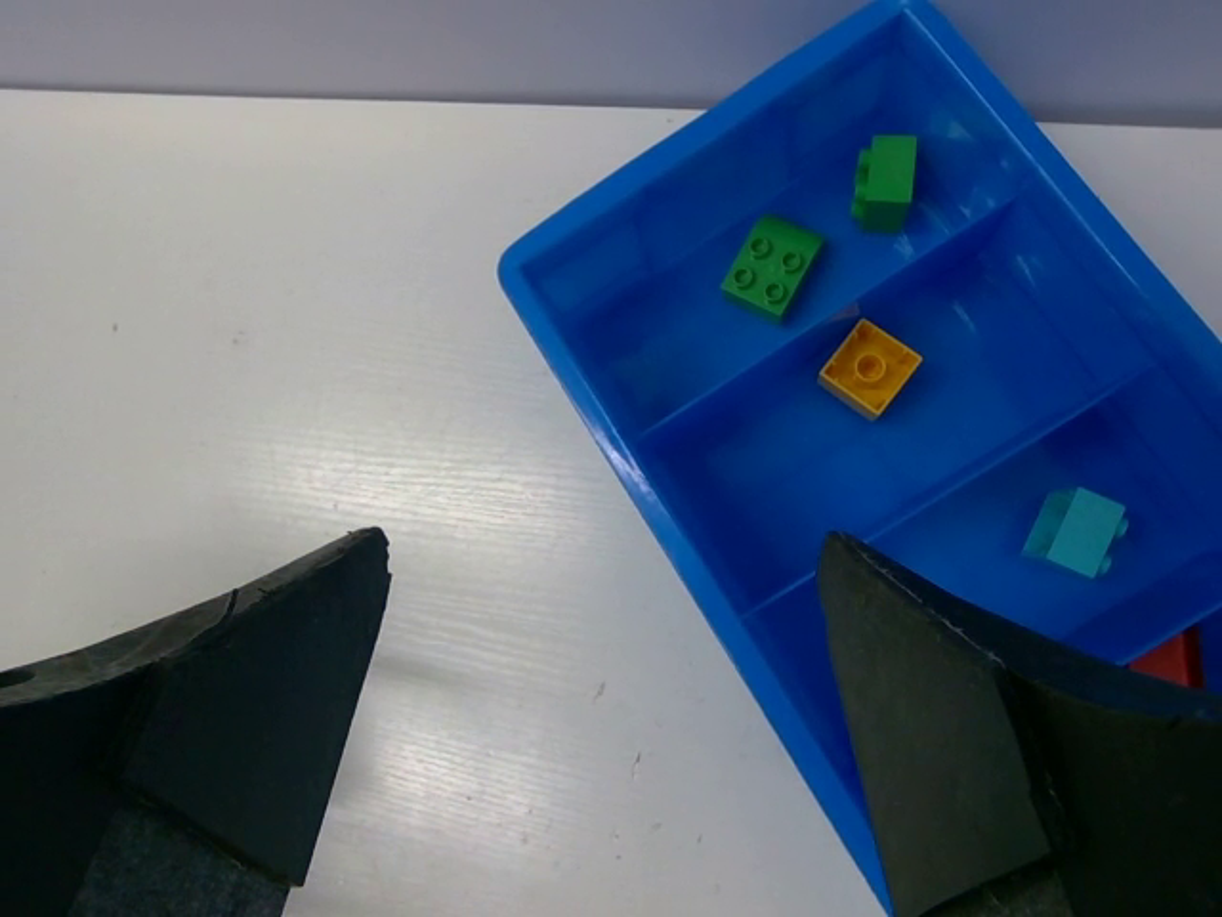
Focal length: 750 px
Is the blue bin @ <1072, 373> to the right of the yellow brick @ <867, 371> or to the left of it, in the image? right
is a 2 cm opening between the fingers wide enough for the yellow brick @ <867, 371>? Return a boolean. False
